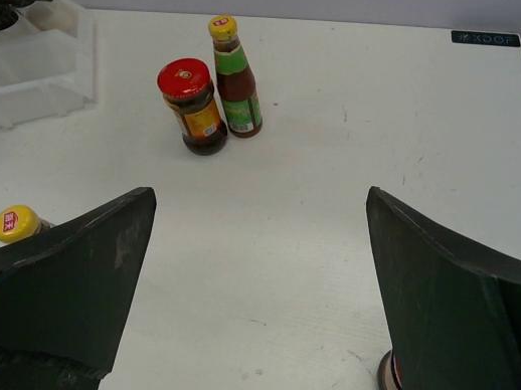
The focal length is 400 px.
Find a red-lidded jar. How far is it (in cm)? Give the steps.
Position in the image: (185, 82)
Edge pixels: (174, 113), (215, 100)
Apparent size = sqrt((215 - 174)^2 + (113 - 100)^2) = 43 px
True size ≈ 5.6 cm
Distance from the camera = focal length * true size / apparent size = 400 * 5.6 / 43 = 52.1 cm
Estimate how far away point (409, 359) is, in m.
0.10
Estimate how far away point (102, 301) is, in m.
0.11
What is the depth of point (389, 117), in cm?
59.4
